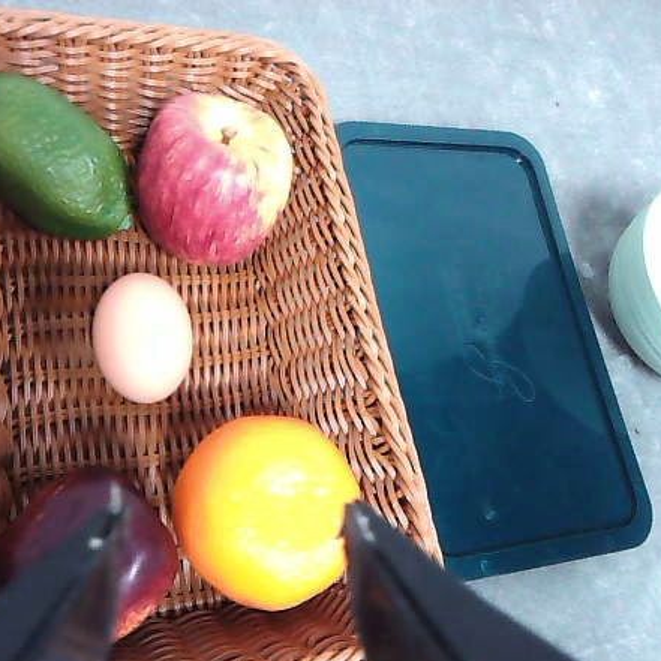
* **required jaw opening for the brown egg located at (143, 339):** 4.2 cm
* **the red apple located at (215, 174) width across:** 6.7 cm
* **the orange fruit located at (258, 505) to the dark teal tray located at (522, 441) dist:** 20.3 cm
